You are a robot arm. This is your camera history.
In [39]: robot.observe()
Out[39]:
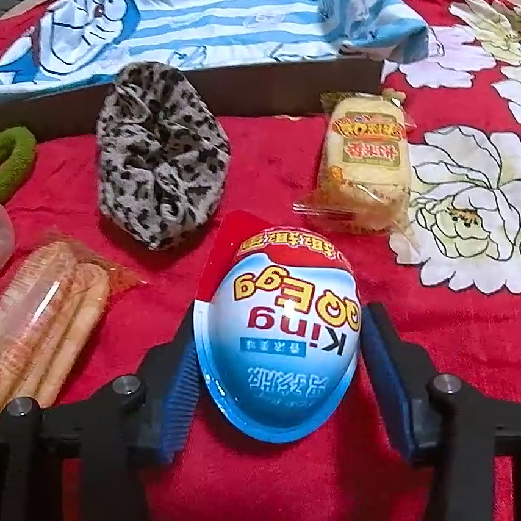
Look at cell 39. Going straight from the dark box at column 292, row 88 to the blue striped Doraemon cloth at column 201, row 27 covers 16.1 cm.
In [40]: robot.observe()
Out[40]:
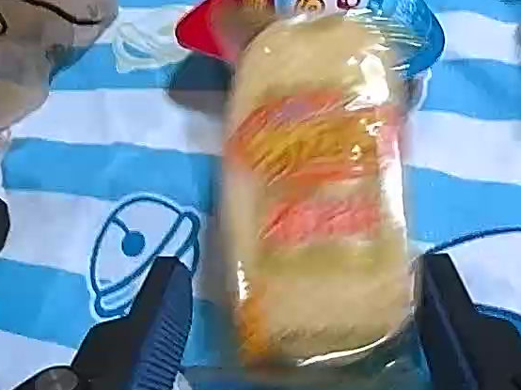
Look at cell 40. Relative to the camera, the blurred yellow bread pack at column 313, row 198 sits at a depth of 11.8 cm.
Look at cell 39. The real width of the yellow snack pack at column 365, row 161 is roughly 4.3 cm.
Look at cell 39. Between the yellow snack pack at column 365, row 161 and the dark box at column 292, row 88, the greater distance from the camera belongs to the dark box.
